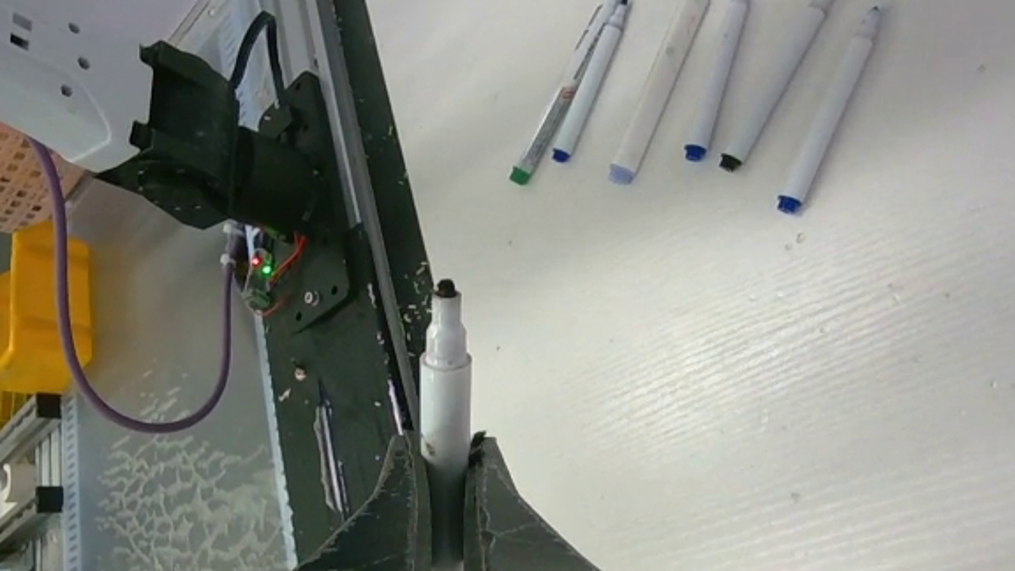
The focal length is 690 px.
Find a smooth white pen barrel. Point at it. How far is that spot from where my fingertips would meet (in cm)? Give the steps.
Where the fingertips would meet: at (453, 446), depth ≈ 14.9 cm
Smooth white pen barrel: at (832, 110), depth ≈ 27.4 cm
Ahead = object depth - fingertip depth = 27.4 - 14.9 = 12.5 cm
Right of the fingertips ≈ 15.1 cm
Down from the fingertips ≈ -12.1 cm
Distance = √(ahead² + right² + down²) = √(12.5² + 15.1² + (-12.1)²) = 23.0 cm
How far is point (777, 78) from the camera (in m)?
0.290
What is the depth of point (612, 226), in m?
0.339
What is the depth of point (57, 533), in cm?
73.1
